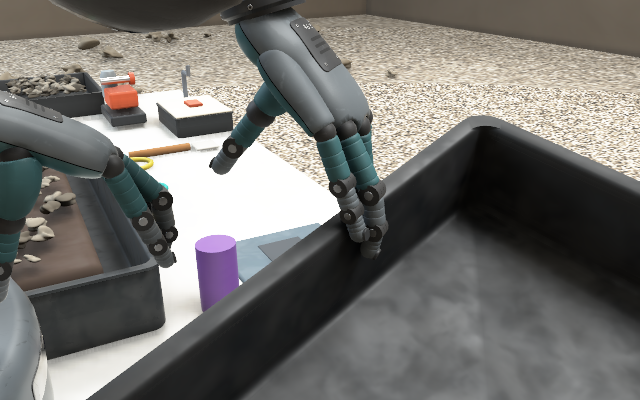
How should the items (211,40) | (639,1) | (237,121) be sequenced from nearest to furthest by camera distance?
(237,121), (639,1), (211,40)

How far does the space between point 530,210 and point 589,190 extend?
0.194 ft

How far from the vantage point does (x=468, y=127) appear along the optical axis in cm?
49.3

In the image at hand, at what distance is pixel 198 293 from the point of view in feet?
2.988

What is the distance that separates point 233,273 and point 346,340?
1.386 ft

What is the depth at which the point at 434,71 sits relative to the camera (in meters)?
2.503

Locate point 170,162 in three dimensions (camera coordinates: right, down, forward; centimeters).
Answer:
(-35.9, -9.0, 147.3)

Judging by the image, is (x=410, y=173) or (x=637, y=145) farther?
(x=637, y=145)

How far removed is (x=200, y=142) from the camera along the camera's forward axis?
5.204ft

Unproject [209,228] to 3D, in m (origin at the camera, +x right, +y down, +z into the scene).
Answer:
(-0.202, 0.052, 1.122)

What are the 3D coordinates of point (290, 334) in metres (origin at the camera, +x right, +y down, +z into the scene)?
(-0.020, 0.093, 0.422)

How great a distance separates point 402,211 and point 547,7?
3.031 metres

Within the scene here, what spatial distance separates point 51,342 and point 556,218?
607mm

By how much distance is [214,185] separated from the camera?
4.346 feet

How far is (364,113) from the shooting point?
41.4 cm

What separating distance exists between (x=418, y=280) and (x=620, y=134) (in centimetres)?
139.1

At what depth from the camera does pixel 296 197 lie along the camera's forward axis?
1253mm

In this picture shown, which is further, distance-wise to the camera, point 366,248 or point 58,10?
point 58,10

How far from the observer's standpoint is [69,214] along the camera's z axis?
1.026 m

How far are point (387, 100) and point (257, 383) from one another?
1.717 meters

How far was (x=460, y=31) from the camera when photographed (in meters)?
3.634

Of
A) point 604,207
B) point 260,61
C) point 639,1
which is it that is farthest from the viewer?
point 639,1
